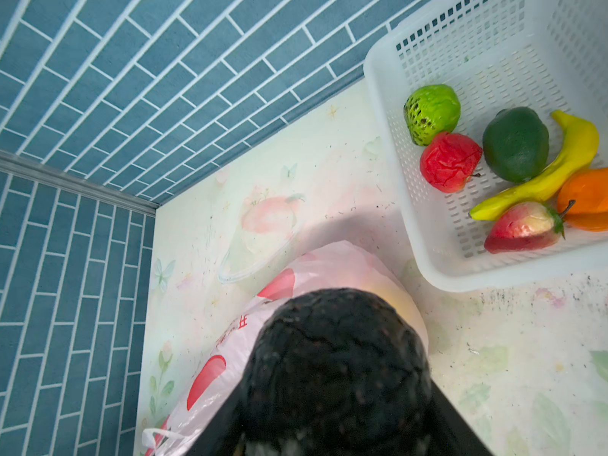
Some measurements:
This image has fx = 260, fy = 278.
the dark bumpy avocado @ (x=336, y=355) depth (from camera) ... 6 cm
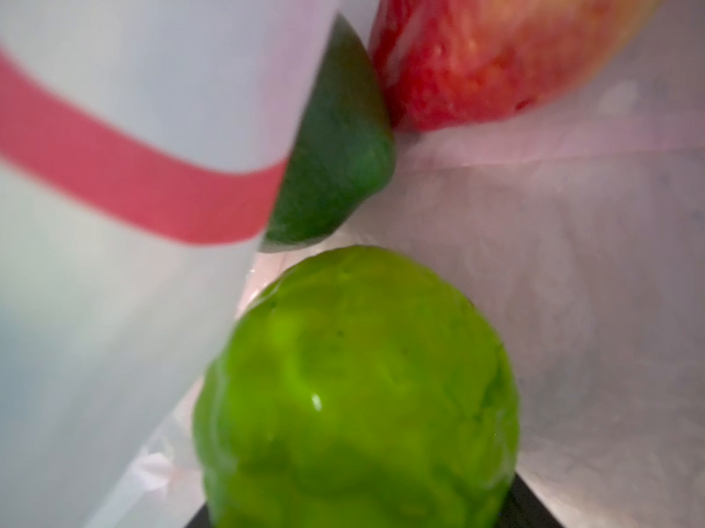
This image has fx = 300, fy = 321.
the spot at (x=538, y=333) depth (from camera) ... 9 cm
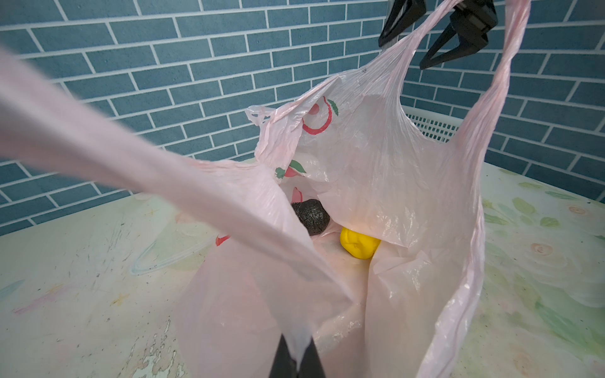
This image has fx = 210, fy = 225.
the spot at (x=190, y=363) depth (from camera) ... 25 cm
